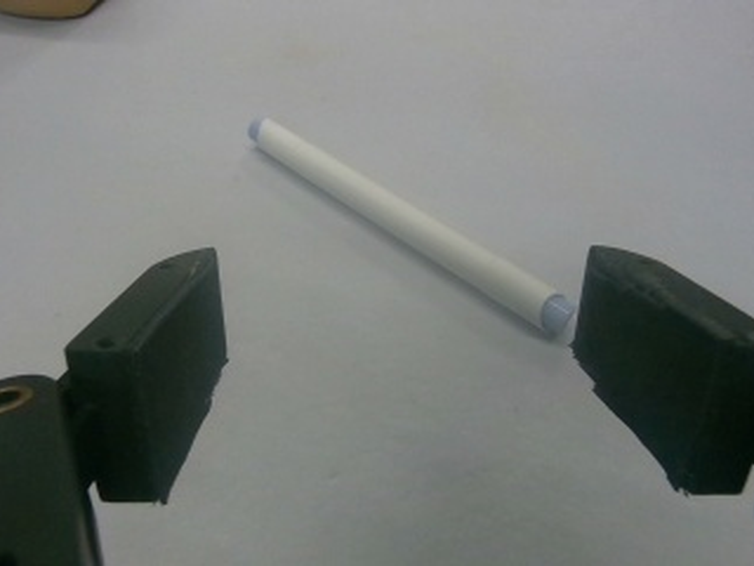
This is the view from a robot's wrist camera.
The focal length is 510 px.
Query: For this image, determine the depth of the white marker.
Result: About 0.180 meters.
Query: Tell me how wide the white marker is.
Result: About 0.013 meters.
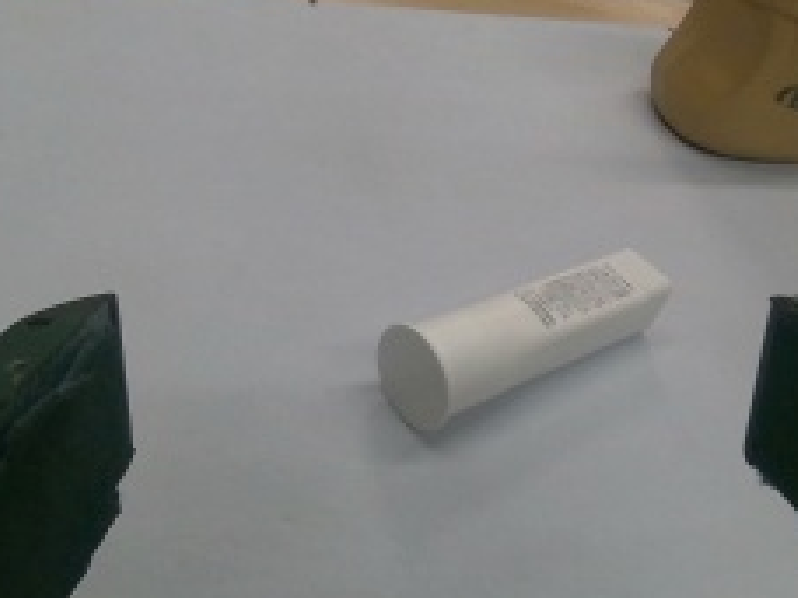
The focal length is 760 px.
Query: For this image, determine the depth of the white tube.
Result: About 0.190 meters.
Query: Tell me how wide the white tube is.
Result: About 0.023 meters.
